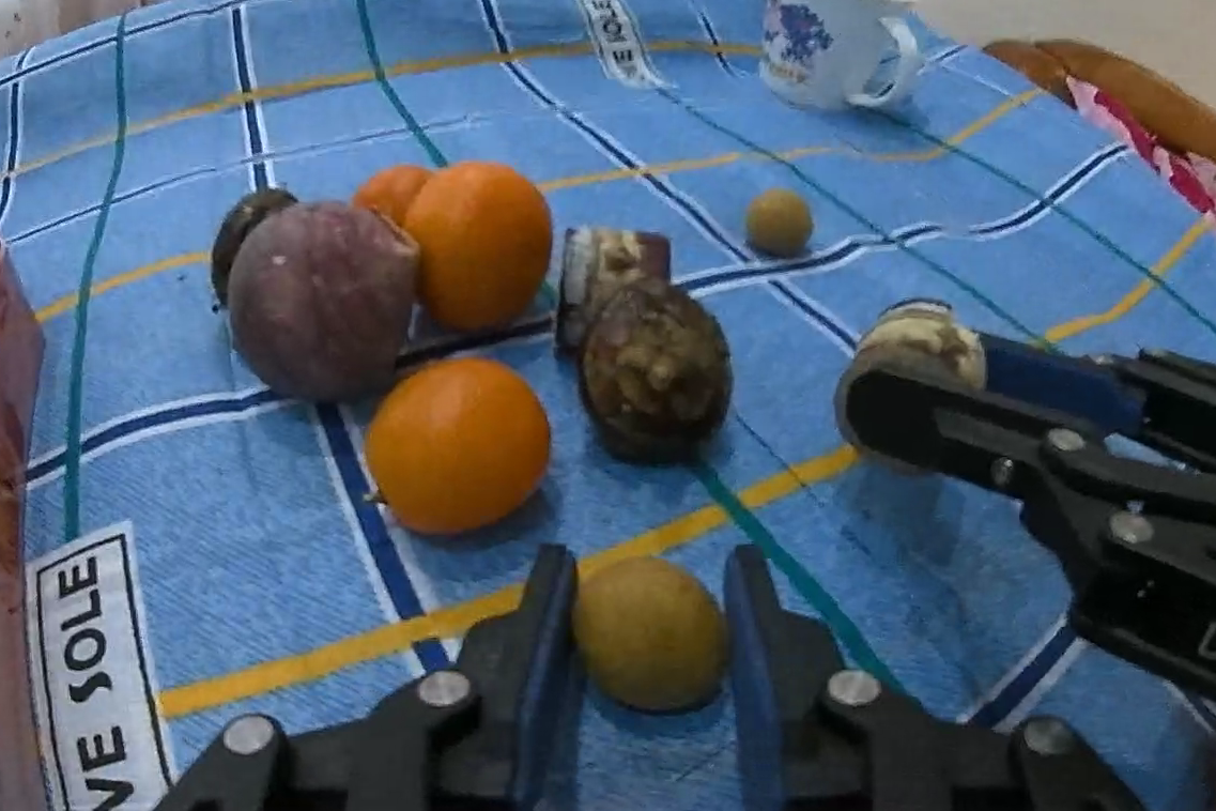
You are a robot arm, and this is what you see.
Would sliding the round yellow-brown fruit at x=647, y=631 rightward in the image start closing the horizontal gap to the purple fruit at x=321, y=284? no
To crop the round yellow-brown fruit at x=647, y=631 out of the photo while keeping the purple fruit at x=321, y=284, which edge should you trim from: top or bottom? bottom
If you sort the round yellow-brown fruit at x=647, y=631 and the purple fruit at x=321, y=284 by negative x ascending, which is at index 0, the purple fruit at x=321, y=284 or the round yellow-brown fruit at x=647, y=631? the round yellow-brown fruit
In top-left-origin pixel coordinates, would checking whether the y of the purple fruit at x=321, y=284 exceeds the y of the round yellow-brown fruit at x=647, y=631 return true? no
